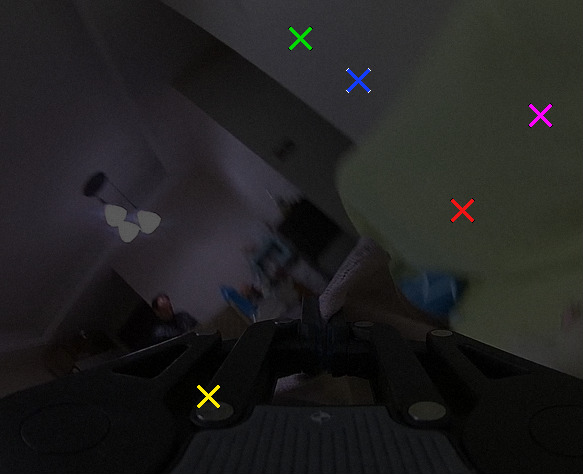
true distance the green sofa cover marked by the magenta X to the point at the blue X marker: 82.1 cm.
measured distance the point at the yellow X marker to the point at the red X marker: 76.3 cm.
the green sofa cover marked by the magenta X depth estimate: 40.8 cm.
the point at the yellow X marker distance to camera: 6.3 cm.
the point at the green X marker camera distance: 117.0 cm.
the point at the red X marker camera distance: 71.4 cm.
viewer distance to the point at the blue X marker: 113.1 cm.
